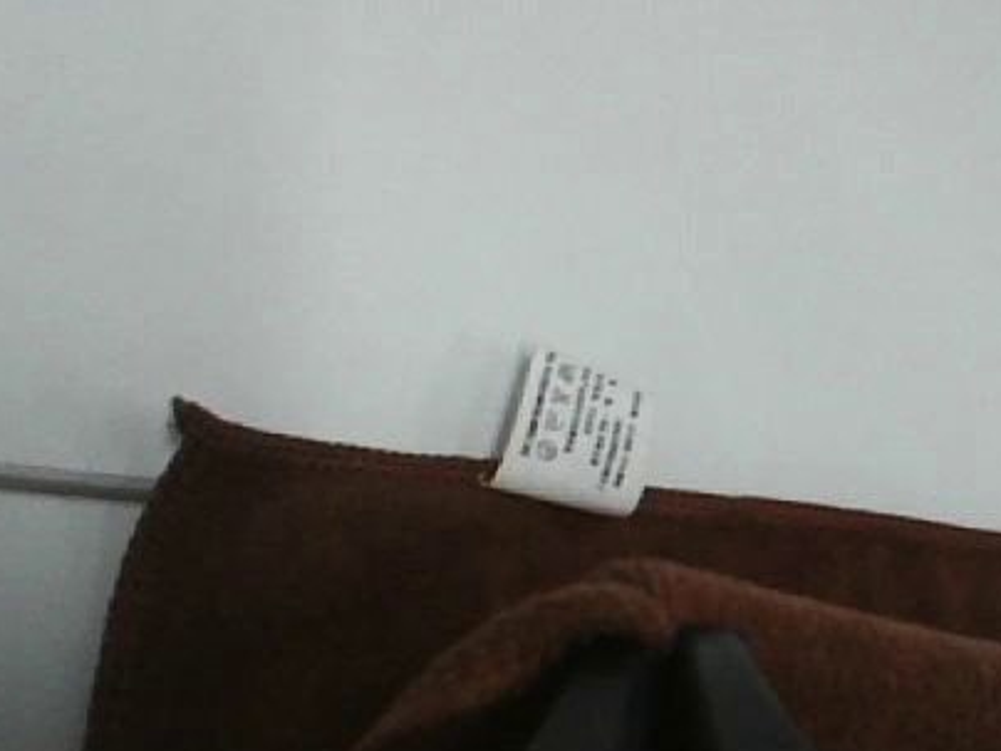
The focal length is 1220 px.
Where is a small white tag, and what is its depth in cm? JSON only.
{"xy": [578, 432], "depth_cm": 21.4}
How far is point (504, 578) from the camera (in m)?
0.202
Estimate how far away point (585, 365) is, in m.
0.235
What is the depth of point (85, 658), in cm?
17.6
